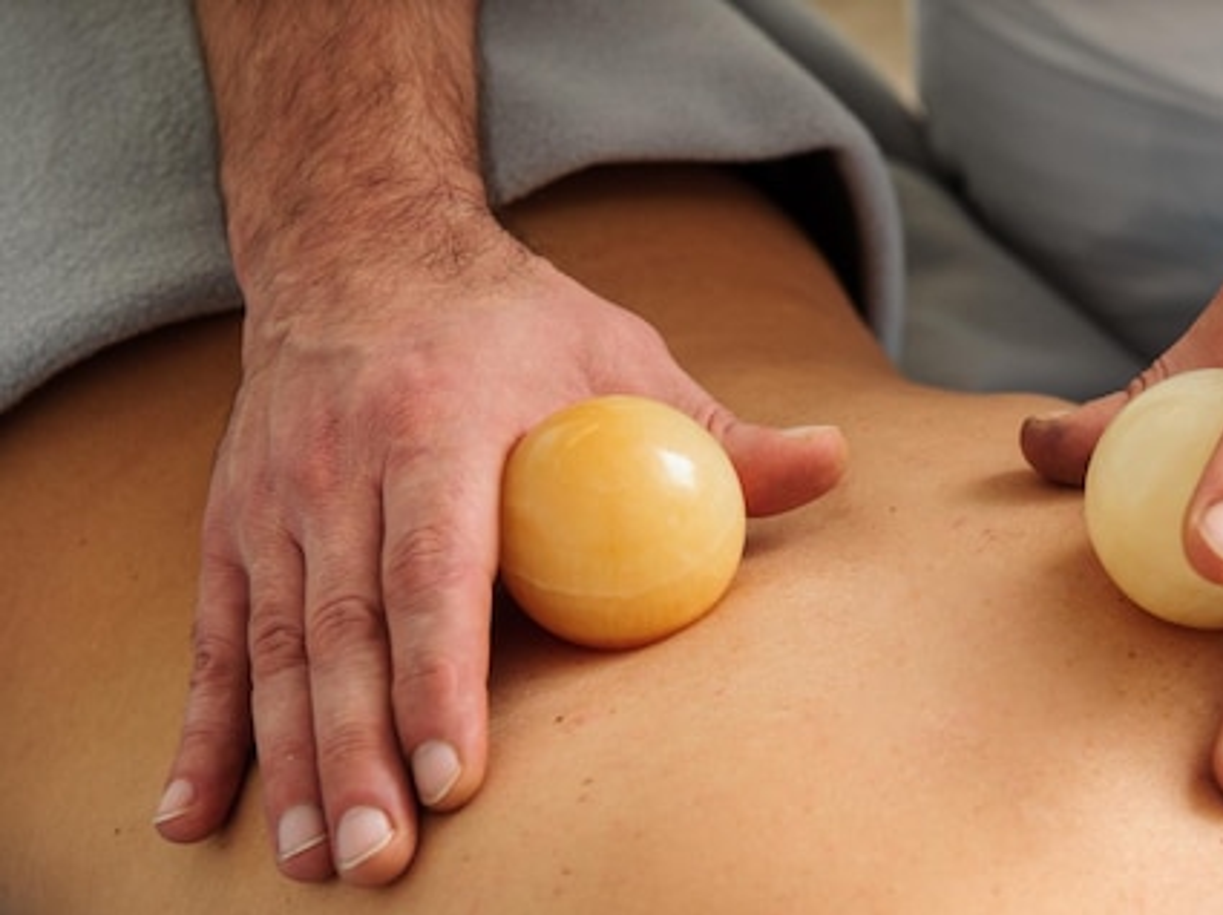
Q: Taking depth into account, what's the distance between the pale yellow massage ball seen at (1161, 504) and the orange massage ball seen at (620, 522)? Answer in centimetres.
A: 12.8 cm
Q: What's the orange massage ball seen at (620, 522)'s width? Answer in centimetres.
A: 6.0 cm
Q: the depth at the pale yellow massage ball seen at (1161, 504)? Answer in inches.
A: 25.1 in
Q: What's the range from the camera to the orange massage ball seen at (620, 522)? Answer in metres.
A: 0.649 m
